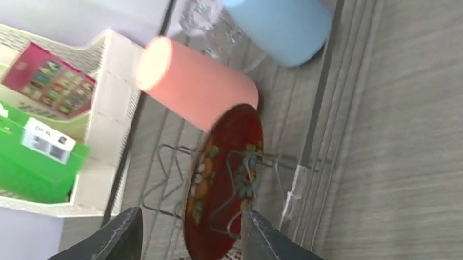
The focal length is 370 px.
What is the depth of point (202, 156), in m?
0.32
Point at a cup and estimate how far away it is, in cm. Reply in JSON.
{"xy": [283, 17], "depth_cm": 36.3}
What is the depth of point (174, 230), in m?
0.53
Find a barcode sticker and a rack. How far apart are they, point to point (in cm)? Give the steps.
Barcode sticker: pixel (41, 137), depth ≈ 54.0 cm
Rack: pixel (295, 187), depth ≈ 26.6 cm
Offset across the image ≈ 30.3 cm
Depth offset = 54.0 - 26.6 = 27.4 cm
Total distance = √(offset across the image² + depth offset²) = √(30.3² + 27.4²) = 40.9 cm
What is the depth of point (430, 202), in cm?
30.3
